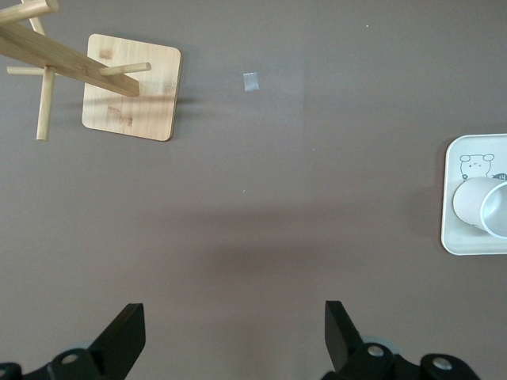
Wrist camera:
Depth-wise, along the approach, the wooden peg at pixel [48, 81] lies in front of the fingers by 16.9 cm.
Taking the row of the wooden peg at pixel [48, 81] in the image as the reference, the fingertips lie below it.
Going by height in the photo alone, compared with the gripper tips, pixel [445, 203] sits higher.
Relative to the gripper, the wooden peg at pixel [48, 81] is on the left.
